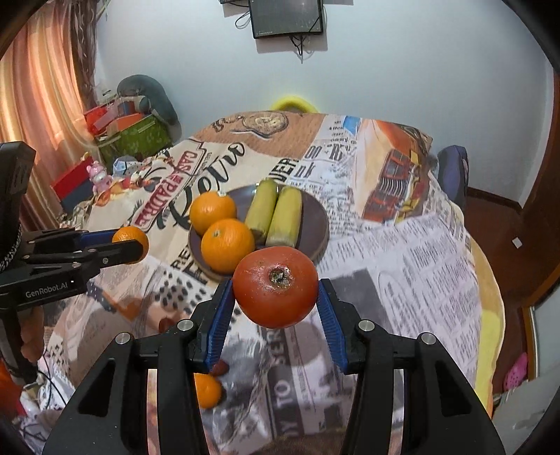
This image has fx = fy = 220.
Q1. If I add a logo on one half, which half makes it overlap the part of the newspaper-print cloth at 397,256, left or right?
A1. Right

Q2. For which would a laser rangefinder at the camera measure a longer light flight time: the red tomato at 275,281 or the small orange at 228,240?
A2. The small orange

